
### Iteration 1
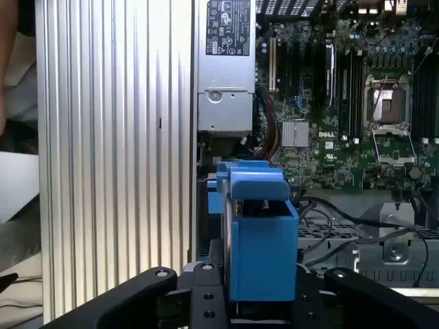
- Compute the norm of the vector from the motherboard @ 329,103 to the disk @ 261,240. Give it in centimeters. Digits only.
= 35.7
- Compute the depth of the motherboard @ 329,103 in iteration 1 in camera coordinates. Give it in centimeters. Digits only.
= 39.2
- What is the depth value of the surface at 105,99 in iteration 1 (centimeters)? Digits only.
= 47.4

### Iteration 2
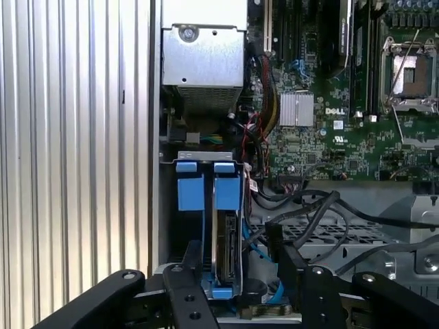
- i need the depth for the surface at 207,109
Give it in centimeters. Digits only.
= 30.8
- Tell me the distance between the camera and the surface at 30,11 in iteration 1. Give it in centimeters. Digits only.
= 49.7
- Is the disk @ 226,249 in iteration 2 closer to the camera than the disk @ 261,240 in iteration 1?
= No

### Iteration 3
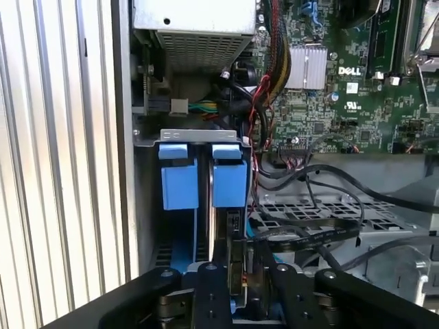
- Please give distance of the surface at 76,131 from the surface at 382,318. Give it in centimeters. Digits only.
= 31.0
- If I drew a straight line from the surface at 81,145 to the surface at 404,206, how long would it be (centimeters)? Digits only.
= 35.1
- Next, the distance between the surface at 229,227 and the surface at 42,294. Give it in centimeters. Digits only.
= 28.7
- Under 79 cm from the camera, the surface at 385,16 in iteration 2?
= Yes
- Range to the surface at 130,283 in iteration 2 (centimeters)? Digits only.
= 9.6
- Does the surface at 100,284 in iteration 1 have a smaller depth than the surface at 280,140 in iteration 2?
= No
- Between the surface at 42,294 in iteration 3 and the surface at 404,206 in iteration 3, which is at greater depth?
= surface at 42,294 in iteration 3
